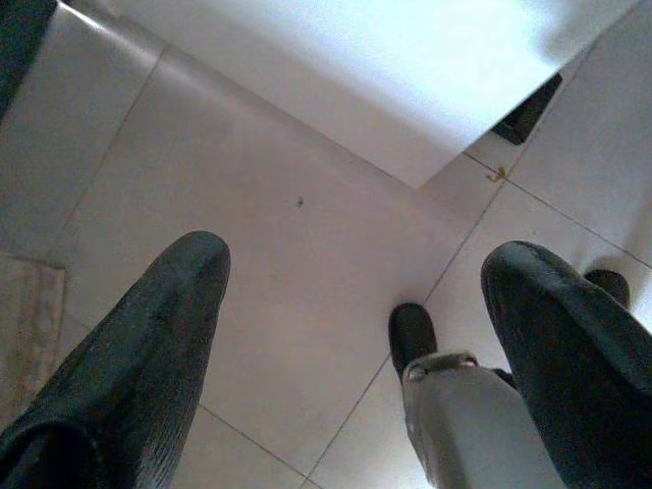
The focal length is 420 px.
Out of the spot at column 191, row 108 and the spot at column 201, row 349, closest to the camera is the spot at column 201, row 349.
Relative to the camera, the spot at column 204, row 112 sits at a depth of 0.659 m.
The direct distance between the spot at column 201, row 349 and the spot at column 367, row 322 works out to 0.565 m.
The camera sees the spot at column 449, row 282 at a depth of 0.623 m.
